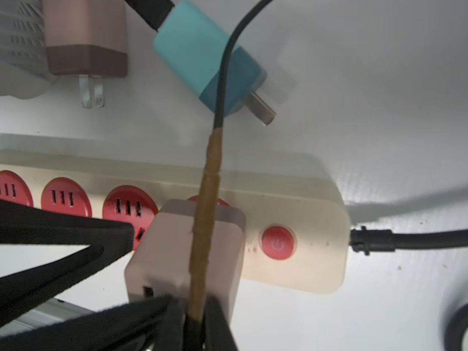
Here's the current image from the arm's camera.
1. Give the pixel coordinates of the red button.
column 277, row 243
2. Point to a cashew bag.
I can't spot any cashew bag.
